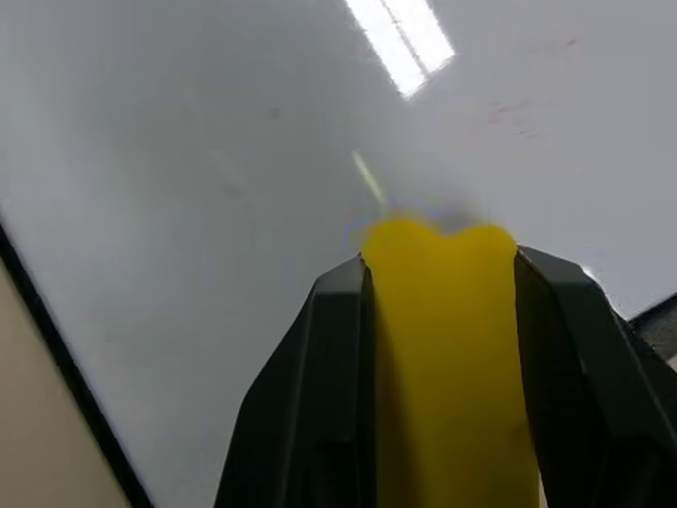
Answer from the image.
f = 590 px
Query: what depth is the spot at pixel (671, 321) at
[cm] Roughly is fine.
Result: 10 cm.
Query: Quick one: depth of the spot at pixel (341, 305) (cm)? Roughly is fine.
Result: 8 cm.
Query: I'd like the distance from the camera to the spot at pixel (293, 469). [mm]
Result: 62 mm.
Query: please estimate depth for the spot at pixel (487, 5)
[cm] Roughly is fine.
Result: 11 cm.
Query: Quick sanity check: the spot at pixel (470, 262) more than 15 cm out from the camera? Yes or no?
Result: No.
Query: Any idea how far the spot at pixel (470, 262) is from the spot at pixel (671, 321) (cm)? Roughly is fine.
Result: 4 cm.
